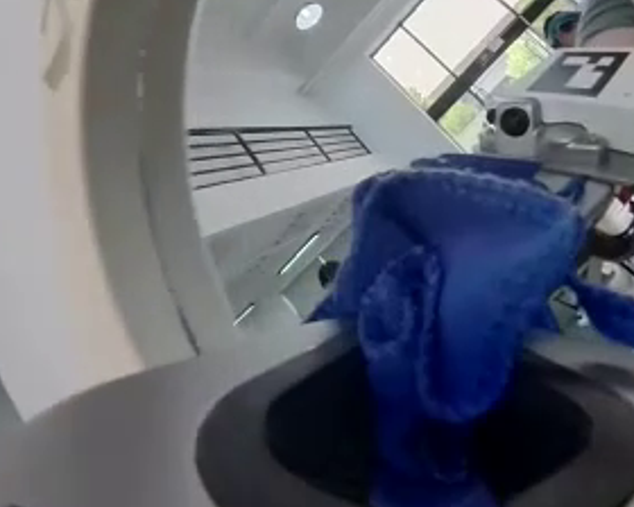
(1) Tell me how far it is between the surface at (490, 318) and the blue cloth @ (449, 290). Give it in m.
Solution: 0.012 m
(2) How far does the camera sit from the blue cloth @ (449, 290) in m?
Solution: 0.084 m
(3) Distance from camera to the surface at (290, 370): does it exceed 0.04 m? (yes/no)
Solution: yes
